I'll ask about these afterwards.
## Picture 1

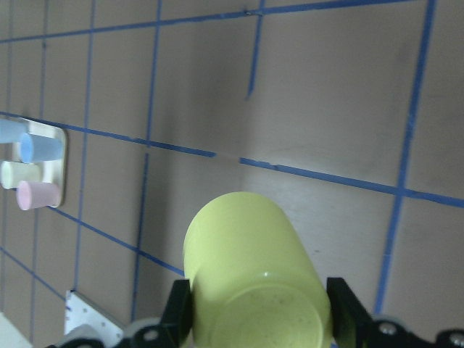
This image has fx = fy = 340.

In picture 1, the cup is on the left.
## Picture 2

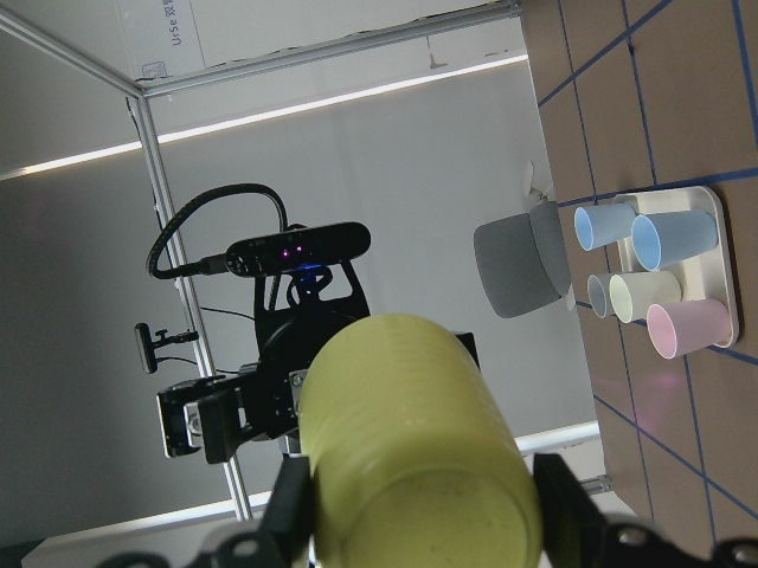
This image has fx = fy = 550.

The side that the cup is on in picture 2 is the right.
